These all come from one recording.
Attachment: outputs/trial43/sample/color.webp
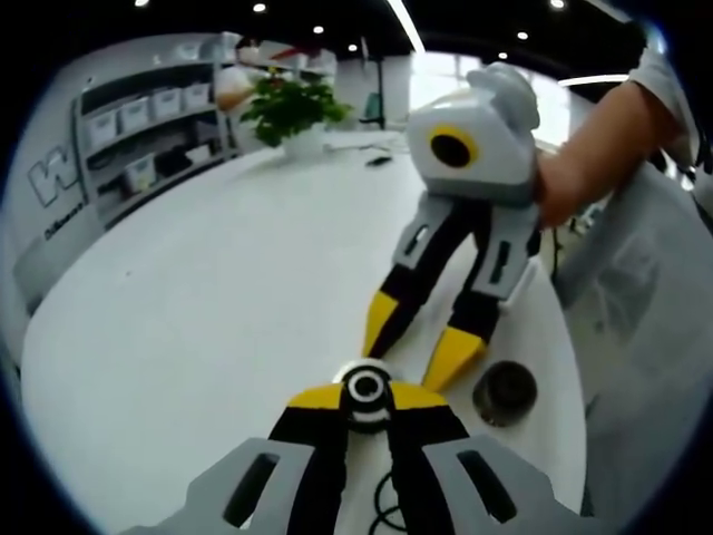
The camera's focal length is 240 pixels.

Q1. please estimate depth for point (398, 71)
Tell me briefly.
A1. The photo places point (398, 71) at a depth of 3459 mm.

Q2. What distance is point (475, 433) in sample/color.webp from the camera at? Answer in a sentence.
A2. In camera coordinates, point (475, 433) in sample/color.webp has a depth of 108 mm.

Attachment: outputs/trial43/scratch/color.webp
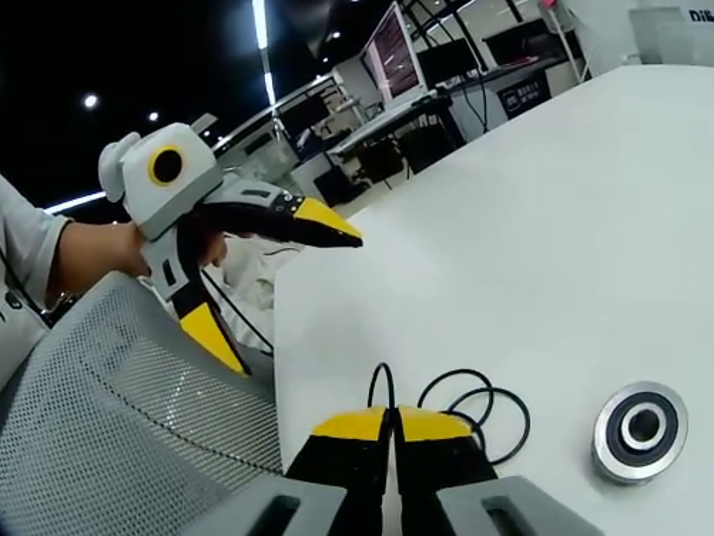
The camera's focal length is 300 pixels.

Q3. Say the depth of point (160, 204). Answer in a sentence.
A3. Seen from the camera, point (160, 204) lies at a depth of 177 mm.

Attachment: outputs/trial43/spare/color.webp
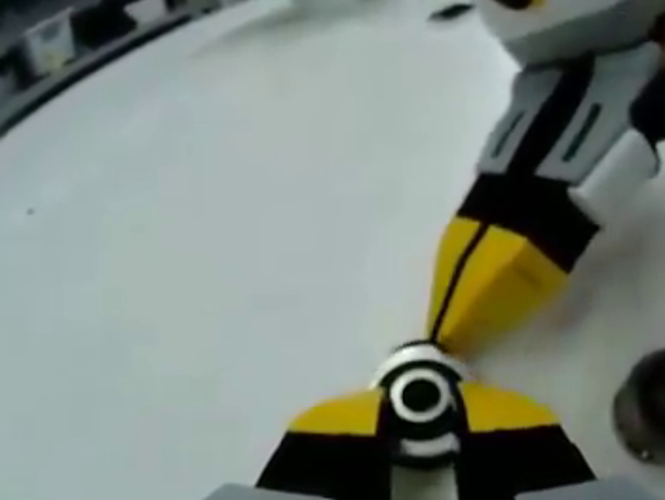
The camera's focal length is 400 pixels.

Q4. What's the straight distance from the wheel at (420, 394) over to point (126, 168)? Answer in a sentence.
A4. Measured in 3D, the distance from the wheel at (420, 394) to point (126, 168) is 338 mm.

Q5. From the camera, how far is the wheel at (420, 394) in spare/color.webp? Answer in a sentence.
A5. The estimated depth of the wheel at (420, 394) in spare/color.webp from the camera is 125 mm.

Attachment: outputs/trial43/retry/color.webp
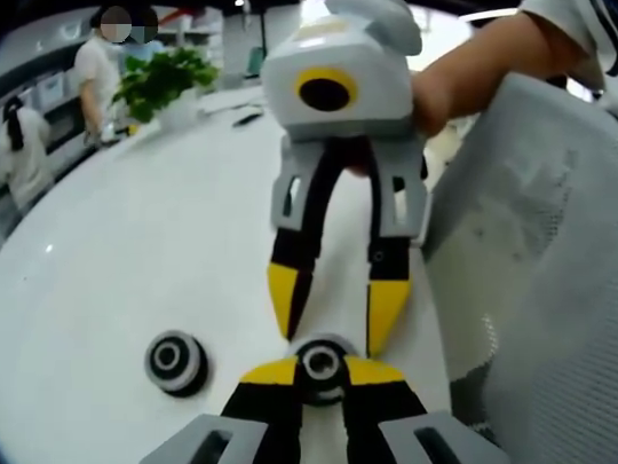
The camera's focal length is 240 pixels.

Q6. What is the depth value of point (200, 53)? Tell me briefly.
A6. Point (200, 53) is at a depth of 568 mm.

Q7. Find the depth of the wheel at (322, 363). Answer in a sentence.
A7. Measured from the camera, the wheel at (322, 363) is 124 mm away.

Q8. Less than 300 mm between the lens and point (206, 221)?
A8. Yes.

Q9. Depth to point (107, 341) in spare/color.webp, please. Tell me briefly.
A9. The depth of point (107, 341) in spare/color.webp is 195 mm.

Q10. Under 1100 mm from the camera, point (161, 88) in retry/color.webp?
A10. Yes.

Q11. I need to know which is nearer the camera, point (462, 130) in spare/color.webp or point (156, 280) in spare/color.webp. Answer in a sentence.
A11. Point (462, 130) in spare/color.webp and point (156, 280) in spare/color.webp differ in depth, and the closer of them is point (156, 280) in spare/color.webp.

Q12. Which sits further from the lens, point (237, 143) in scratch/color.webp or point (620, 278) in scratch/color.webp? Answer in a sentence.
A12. Between point (620, 278) in scratch/color.webp and point (237, 143) in scratch/color.webp, the more distant from the lens is point (237, 143) in scratch/color.webp.

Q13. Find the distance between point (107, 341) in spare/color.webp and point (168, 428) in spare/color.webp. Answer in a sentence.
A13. The distance of point (107, 341) in spare/color.webp from point (168, 428) in spare/color.webp is about 72 mm.

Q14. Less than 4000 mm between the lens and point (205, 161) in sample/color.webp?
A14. Yes.

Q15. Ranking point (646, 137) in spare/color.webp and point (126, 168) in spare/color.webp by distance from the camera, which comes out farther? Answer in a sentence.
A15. Measured from the camera, the farther of point (646, 137) in spare/color.webp and point (126, 168) in spare/color.webp is point (126, 168) in spare/color.webp.

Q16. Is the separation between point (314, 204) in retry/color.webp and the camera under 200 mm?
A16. Yes.

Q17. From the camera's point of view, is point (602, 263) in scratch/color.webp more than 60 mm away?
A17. Yes.

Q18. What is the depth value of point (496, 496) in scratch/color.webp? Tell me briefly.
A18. The scene depth at point (496, 496) in scratch/color.webp is 45 mm.

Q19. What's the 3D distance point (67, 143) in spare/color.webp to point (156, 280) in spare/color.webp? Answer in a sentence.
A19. Between point (67, 143) in spare/color.webp and point (156, 280) in spare/color.webp, the distance is 399 mm.

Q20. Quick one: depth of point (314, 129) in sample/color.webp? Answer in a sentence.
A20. From the lens, point (314, 129) in sample/color.webp is about 661 mm away.

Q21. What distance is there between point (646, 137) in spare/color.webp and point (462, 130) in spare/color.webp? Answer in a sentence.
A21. Measured point to point, point (646, 137) in spare/color.webp and point (462, 130) in spare/color.webp are 180 mm apart.

